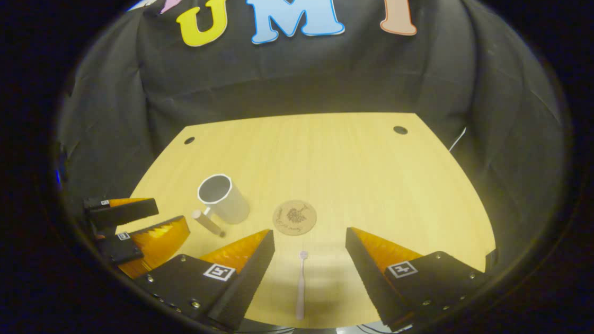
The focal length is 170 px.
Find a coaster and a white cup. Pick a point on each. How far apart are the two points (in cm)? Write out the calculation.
Coaster: at (294, 216), depth ≈ 33.8 cm
White cup: at (226, 206), depth ≈ 28.0 cm
Offset across the image ≈ 12.3 cm
Depth offset = 33.8 - 28.0 = 5.8 cm
Distance = √(offset across the image² + depth offset²) = √(12.3² + 5.8²) = 13.6 cm
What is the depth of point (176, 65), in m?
0.544
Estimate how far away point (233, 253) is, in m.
0.097
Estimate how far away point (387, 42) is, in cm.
41.9
